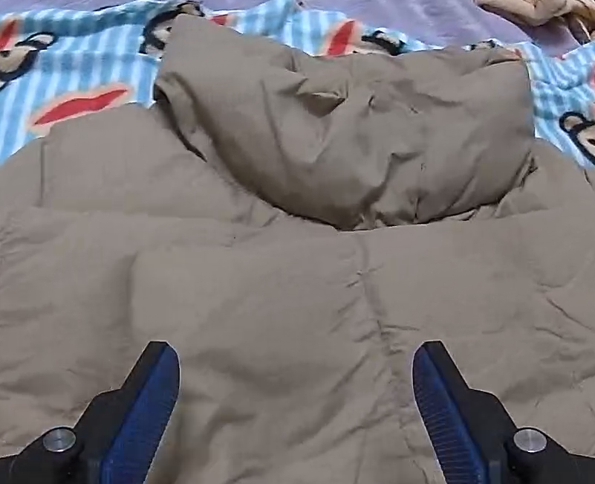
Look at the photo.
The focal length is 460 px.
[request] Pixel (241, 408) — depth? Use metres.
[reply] I'd say 0.153 m.
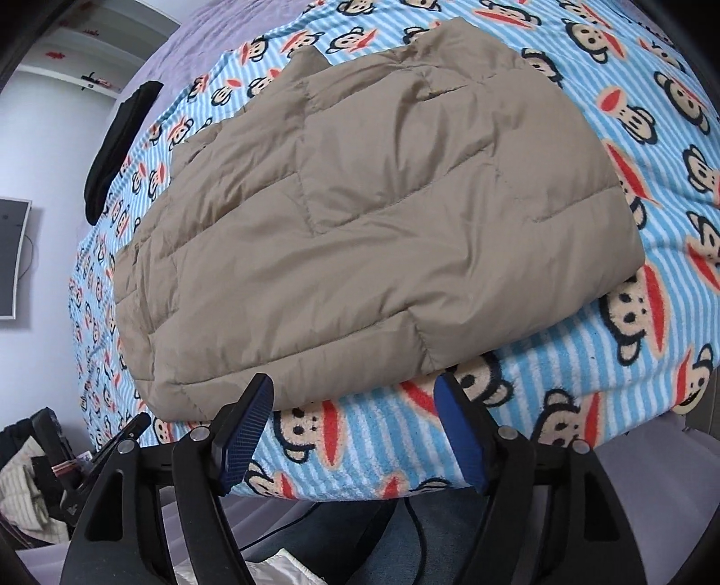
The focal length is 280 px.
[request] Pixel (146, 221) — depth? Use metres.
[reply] I'd say 0.266 m.
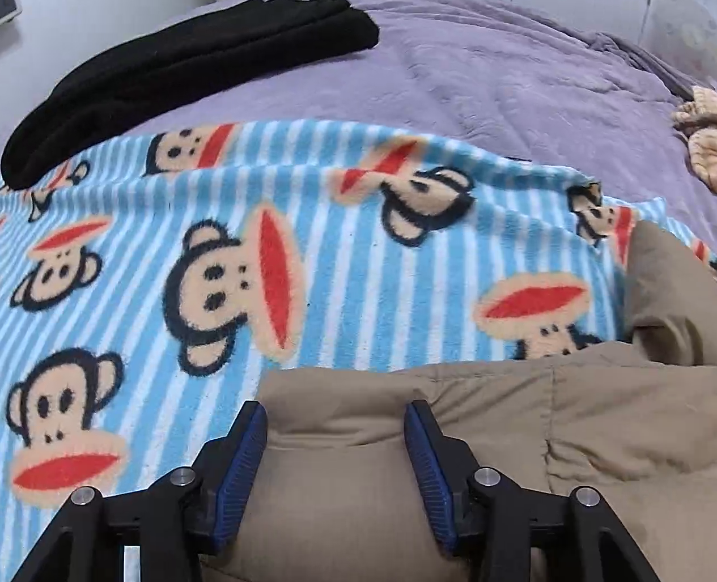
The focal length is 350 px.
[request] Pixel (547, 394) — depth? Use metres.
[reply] I'd say 0.119 m.
